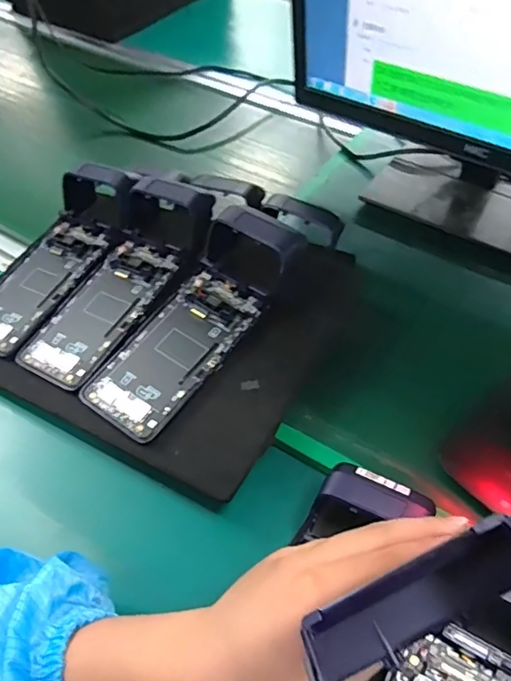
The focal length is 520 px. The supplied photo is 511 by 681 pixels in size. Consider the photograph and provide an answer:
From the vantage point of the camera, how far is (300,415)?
1.454 feet

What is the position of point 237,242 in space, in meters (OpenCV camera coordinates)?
(-0.017, -0.090, 0.520)

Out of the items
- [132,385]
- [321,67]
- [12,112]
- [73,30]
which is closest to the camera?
[132,385]

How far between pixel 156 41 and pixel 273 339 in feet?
2.76

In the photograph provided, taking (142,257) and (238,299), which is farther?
(142,257)

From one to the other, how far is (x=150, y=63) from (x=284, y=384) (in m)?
0.85

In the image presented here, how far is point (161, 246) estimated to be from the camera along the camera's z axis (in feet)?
1.67

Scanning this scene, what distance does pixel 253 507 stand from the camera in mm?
434

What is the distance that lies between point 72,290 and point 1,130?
940 mm

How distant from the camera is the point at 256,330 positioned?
1.472 feet

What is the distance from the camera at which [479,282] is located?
22.87 inches

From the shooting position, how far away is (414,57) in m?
0.55

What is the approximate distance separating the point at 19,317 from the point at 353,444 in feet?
1.08

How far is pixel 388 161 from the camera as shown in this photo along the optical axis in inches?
26.50

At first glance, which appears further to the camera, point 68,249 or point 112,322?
point 68,249

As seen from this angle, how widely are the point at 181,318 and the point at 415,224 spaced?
13.12 inches

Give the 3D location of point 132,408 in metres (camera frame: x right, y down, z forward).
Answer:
(-0.098, 0.056, 0.412)

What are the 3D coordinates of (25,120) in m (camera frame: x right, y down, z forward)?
(-0.521, -0.484, 1.280)

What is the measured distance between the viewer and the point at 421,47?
1.773 feet

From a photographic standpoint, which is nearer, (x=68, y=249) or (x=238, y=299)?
(x=238, y=299)

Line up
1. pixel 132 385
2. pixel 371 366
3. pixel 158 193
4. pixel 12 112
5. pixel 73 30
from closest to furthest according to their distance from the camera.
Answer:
pixel 132 385, pixel 371 366, pixel 158 193, pixel 73 30, pixel 12 112

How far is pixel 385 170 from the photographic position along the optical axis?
25.86 inches

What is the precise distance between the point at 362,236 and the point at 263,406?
27.5cm
